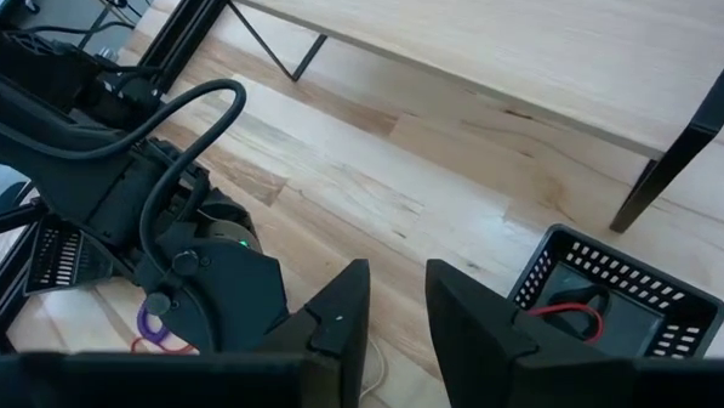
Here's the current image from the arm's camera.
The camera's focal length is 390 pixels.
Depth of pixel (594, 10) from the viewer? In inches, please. 9.3
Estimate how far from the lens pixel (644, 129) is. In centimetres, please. 20.6
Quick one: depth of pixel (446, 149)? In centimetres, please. 40.5
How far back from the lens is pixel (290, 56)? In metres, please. 0.525
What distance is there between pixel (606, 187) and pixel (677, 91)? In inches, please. 5.8
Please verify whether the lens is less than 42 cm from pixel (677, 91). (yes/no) Yes
